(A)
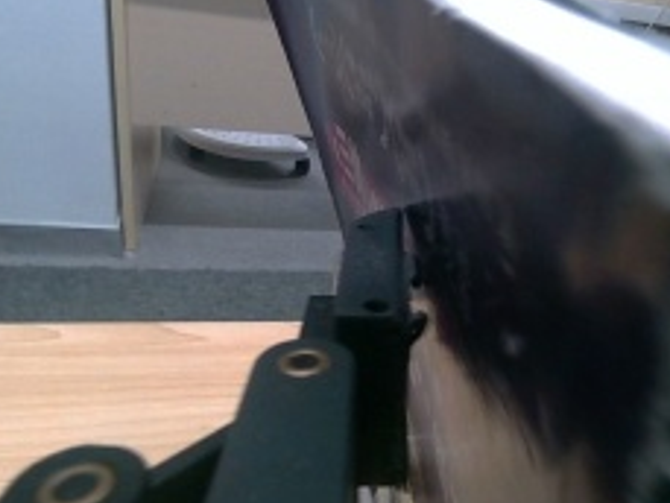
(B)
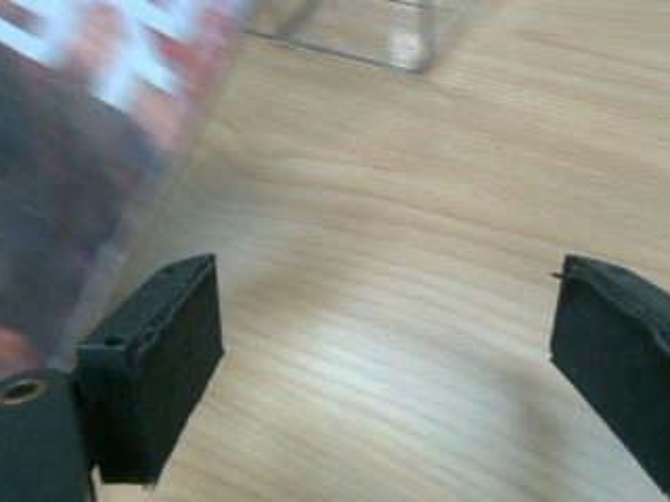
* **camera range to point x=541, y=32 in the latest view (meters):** 0.19
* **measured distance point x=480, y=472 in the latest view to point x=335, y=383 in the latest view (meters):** 0.05
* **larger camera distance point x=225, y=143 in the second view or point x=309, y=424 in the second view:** point x=225, y=143 in the second view
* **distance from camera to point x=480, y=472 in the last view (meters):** 0.12
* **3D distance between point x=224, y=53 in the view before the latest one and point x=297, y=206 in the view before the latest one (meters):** 0.61
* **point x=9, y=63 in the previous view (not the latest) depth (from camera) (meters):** 1.31
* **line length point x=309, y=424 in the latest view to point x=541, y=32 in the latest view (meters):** 0.19
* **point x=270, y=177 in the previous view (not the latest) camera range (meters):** 2.04
